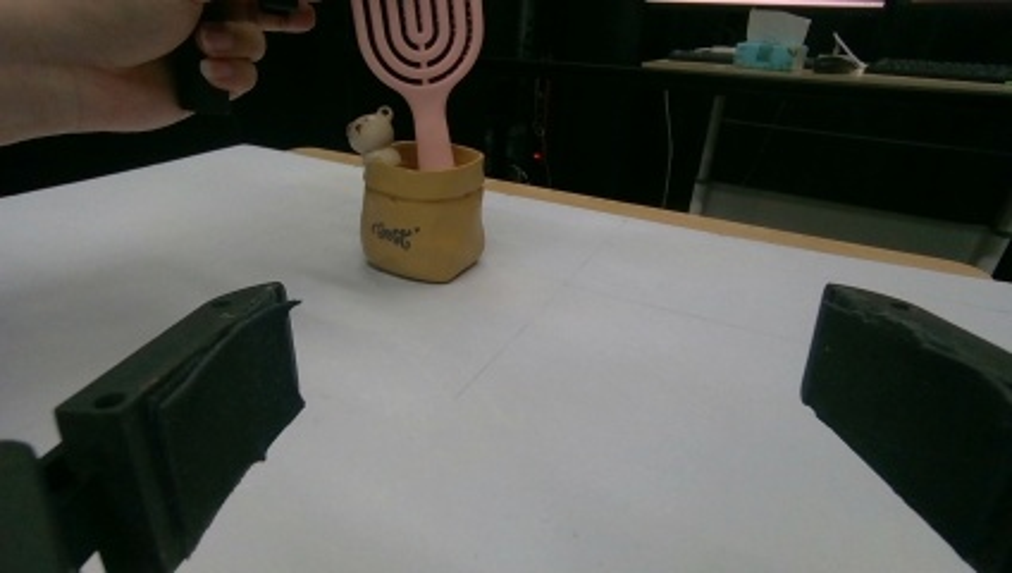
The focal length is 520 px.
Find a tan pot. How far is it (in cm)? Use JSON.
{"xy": [423, 230], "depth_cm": 32.2}
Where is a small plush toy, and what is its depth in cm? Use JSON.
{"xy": [371, 130], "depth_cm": 31.3}
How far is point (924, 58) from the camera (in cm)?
152.0
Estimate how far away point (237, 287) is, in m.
0.332
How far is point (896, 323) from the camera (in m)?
0.073
